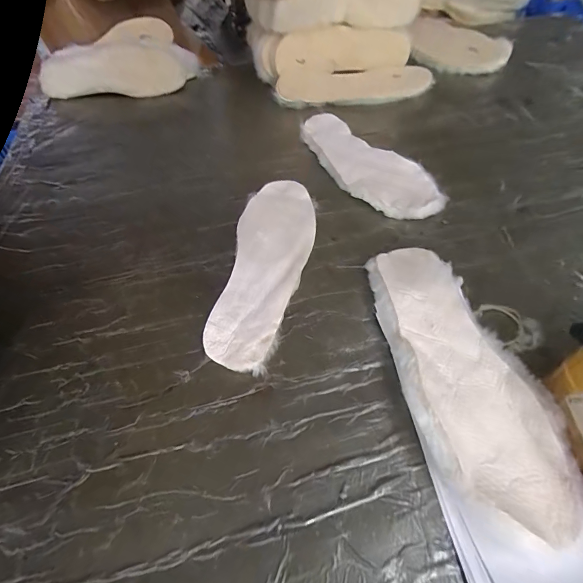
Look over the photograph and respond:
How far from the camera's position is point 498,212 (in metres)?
0.46

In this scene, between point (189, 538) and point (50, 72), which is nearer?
point (189, 538)

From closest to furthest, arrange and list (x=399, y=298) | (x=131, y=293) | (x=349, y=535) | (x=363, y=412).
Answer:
(x=349, y=535), (x=363, y=412), (x=399, y=298), (x=131, y=293)

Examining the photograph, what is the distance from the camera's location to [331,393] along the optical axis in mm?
319

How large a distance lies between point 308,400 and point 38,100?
0.80m

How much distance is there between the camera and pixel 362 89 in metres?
0.69

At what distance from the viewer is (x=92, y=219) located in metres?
0.48

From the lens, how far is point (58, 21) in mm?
1050

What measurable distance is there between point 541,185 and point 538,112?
0.21 m

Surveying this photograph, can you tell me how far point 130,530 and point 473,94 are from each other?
0.81 meters

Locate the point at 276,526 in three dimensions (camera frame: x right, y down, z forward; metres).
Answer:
(-0.011, 0.171, 0.258)

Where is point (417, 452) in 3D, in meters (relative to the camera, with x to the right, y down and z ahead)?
(0.102, 0.130, 0.287)

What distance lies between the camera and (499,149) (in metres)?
0.55

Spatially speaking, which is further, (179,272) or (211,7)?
(211,7)

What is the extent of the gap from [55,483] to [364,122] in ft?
2.09

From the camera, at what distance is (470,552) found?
0.24 metres

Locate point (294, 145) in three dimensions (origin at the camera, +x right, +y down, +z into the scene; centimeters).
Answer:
(0.5, -23.7, 57.7)

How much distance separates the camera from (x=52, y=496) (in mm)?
273

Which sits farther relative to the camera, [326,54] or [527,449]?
[326,54]

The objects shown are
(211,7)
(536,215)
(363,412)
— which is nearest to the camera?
(363,412)

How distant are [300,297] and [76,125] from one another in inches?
22.44

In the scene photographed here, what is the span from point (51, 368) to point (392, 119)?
1.991 ft

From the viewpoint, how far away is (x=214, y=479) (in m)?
0.28
